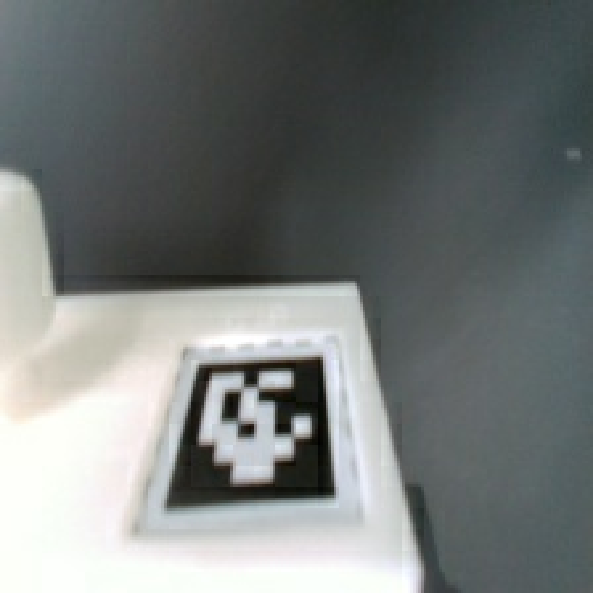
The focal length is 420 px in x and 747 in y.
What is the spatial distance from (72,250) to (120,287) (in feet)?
0.05

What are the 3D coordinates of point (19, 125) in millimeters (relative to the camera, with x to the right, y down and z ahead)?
(-78, -26, 116)

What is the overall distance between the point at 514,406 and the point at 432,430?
27mm

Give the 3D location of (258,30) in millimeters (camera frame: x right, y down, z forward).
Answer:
(-11, -39, 112)

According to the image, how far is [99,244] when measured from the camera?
123mm

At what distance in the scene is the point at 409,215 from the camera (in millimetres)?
123

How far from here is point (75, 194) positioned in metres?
0.12

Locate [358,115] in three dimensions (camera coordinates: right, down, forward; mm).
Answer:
(16, -28, 117)

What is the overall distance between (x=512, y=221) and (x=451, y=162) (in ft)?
0.07

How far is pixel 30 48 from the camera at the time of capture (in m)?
0.11

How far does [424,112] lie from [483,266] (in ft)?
0.11

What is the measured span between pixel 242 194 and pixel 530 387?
9.8 centimetres

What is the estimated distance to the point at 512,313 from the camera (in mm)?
130

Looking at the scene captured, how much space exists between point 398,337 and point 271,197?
47 mm

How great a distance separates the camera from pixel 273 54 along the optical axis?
4.47 inches

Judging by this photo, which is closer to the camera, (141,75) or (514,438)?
(141,75)

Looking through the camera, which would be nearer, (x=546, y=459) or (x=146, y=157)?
(x=146, y=157)

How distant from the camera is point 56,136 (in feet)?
0.38

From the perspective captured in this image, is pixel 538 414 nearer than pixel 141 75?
No

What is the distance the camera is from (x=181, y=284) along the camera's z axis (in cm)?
12.6

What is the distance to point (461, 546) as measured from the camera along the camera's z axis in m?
0.15
